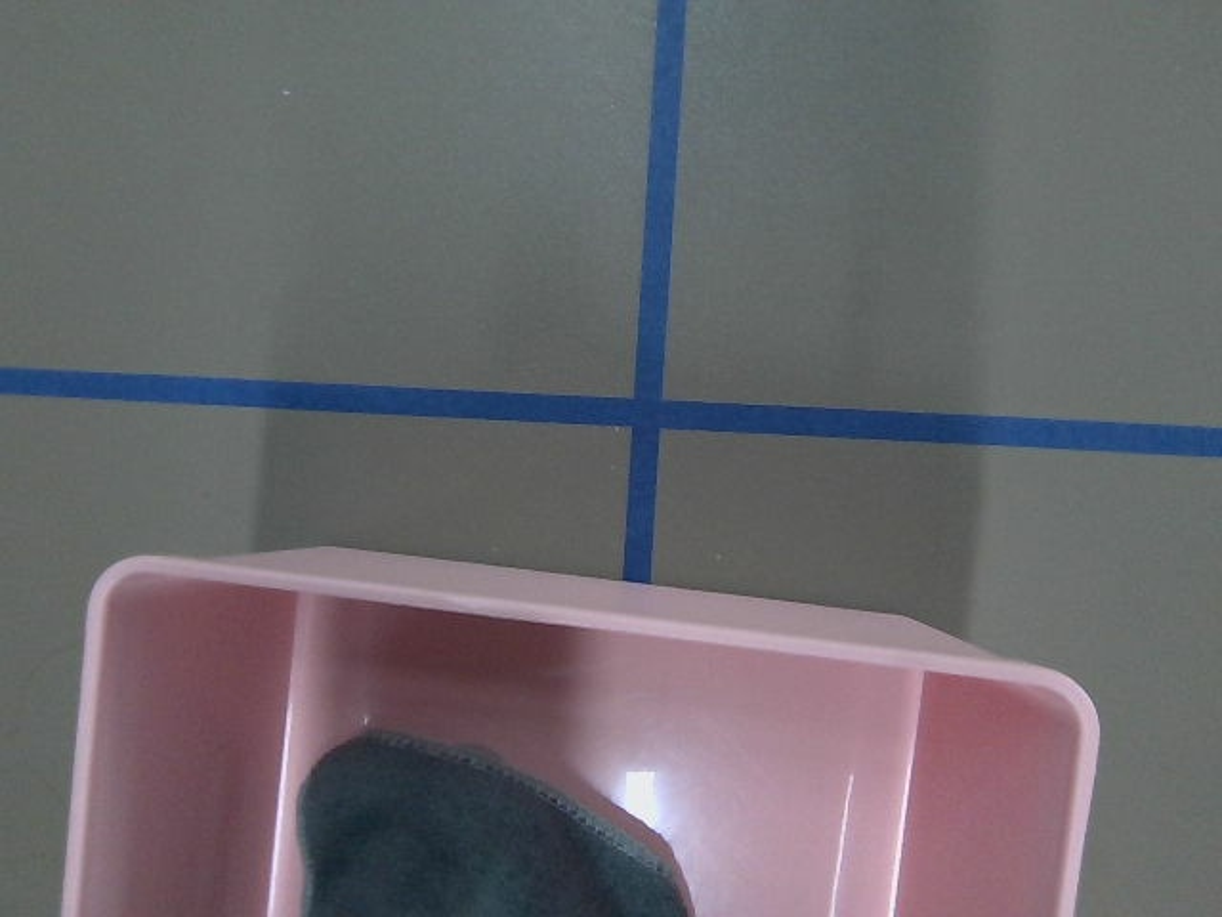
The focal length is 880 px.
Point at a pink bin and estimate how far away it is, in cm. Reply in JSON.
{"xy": [476, 669], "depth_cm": 31.5}
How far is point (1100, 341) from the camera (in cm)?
29.9
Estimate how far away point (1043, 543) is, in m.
0.302
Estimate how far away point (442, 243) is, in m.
0.316
